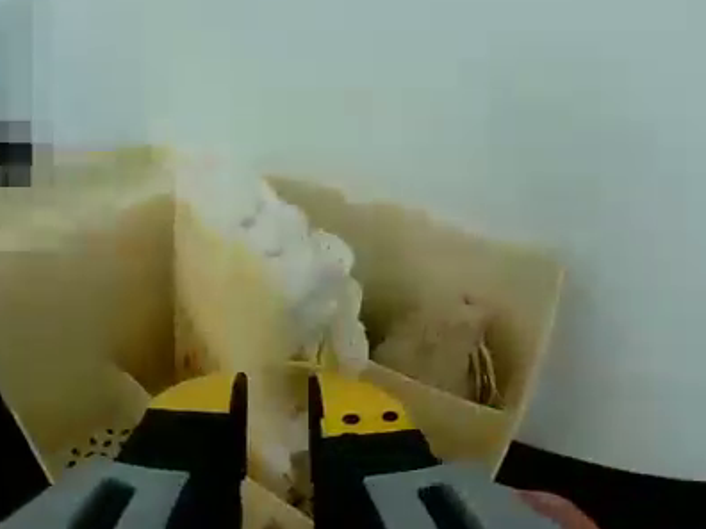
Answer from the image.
> How much larger is the depth of point x=180, y=38 than that of point x=482, y=48 in millimeters? Just the number.
76
> What's the distance from my viewpoint to point x=578, y=132 in millimeters? Just the number.
151
> Could you estimate how far point x=503, y=264 is from the camera in millimeters? Just the number.
181
> If I'm looking through this camera, how far away is point x=163, y=59 in millimeters? Just the number.
248
